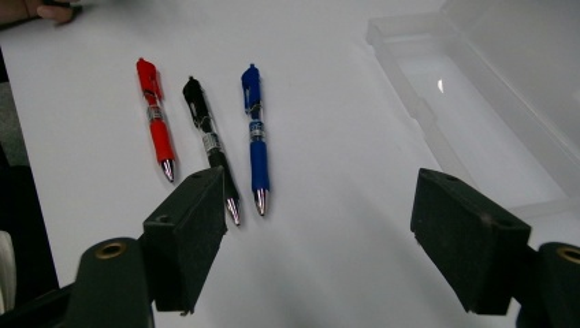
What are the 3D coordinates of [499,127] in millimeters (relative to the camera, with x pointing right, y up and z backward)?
(160, 27, -224)

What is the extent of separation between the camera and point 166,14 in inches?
13.22

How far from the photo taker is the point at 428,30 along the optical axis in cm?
30.0

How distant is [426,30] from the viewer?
300 mm

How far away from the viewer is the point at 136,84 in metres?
0.26

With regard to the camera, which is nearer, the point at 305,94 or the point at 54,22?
the point at 305,94

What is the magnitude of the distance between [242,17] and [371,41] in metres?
0.14

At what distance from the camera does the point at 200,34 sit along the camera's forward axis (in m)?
0.31

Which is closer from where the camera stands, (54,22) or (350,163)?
(350,163)

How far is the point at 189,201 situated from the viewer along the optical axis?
76 mm

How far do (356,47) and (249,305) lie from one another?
248mm

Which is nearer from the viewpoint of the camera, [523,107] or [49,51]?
[523,107]

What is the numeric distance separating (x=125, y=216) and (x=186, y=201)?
5.35 inches

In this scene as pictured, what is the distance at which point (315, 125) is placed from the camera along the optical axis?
0.23 m

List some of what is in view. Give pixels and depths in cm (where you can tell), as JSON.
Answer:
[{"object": "blue pen", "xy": [255, 131], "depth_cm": 21.2}, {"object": "black pen", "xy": [208, 141], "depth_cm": 20.9}, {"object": "clear plastic case", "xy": [479, 103]}, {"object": "red pen", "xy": [156, 116], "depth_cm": 22.3}]

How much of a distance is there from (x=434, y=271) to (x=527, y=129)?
0.14 m

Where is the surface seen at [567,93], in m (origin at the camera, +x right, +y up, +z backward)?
(0.191, 0.048, -0.204)

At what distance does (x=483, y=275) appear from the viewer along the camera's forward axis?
2.73 inches
